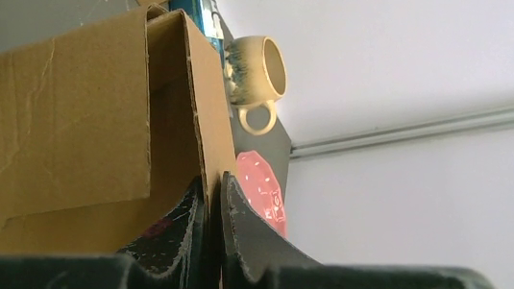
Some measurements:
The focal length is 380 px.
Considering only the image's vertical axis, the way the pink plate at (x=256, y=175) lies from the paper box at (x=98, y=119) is down.
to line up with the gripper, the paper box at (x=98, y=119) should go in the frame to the right.
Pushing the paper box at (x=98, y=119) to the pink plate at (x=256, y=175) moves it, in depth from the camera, farther
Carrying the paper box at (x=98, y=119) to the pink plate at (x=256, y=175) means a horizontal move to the right in the frame.
